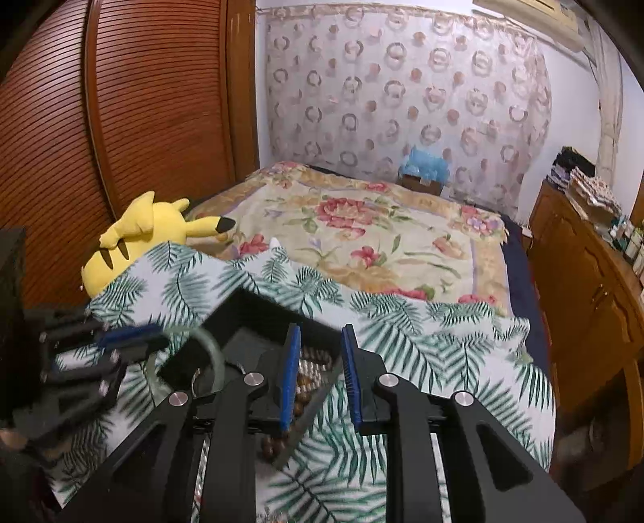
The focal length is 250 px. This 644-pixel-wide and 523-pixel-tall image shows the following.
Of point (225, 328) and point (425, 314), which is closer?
point (225, 328)

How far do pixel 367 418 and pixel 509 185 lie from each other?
2.057 m

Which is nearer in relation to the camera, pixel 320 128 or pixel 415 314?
pixel 415 314

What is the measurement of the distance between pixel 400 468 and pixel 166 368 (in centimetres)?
20.8

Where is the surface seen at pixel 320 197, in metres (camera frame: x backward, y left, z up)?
(-1.163, 0.000, 0.358)

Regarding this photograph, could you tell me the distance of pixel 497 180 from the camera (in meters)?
1.422

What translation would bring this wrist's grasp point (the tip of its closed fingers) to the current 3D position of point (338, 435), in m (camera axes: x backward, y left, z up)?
(-0.059, -0.015, -0.112)

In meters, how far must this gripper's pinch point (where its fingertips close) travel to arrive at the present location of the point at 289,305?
0.174

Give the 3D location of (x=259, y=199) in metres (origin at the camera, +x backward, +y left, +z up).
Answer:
(-1.072, 0.278, 0.328)

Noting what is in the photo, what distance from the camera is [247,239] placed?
2.845ft

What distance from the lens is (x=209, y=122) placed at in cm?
97.0

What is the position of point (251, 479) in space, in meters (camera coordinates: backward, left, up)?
(-0.045, 0.017, -0.053)

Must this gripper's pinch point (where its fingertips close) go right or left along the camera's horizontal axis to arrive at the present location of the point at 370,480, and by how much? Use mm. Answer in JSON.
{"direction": "right", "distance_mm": 42}

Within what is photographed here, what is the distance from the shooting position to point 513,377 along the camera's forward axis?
209 millimetres

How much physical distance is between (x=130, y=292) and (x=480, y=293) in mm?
911

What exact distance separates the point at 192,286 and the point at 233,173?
3.782ft

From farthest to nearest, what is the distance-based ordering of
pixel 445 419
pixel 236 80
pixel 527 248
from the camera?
pixel 527 248, pixel 236 80, pixel 445 419

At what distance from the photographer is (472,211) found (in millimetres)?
1093

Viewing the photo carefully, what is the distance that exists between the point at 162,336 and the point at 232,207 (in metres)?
0.914

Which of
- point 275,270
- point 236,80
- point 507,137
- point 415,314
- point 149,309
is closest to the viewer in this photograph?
point 149,309

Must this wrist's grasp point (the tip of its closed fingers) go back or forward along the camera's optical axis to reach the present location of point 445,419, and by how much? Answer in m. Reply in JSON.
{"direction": "back", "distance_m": 0.066}

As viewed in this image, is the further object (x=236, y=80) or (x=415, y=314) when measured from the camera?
(x=236, y=80)

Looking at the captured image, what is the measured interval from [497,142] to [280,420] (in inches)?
79.31

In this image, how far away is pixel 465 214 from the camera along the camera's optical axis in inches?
42.29

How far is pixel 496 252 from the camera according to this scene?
864 mm

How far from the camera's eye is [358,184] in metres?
1.263

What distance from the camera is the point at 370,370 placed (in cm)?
8.7
